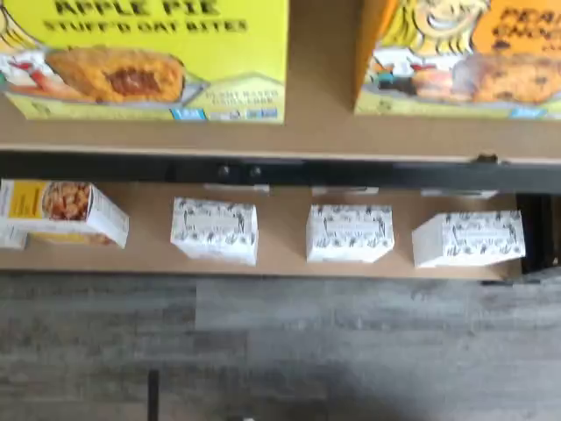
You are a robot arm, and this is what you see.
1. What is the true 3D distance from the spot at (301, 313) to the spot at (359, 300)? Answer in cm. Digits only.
11
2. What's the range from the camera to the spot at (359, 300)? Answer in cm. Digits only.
101
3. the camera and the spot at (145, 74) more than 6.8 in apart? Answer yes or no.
yes
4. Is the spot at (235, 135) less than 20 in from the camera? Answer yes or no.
yes
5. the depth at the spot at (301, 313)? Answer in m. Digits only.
1.00
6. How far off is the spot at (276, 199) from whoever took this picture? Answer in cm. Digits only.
97
